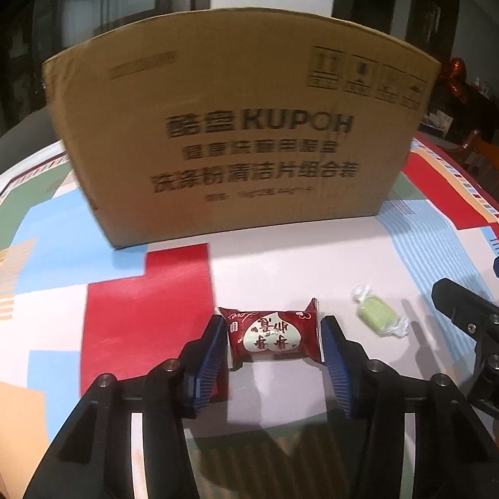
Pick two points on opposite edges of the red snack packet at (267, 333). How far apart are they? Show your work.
Physical size ≈ 4.5 cm
Opposite edges: (228, 337), (318, 330)
Size in the image = sqrt((318 - 228)^2 + (337 - 330)^2) = 90 px
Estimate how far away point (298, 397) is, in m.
0.108
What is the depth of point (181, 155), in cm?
11.2
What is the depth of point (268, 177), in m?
0.140
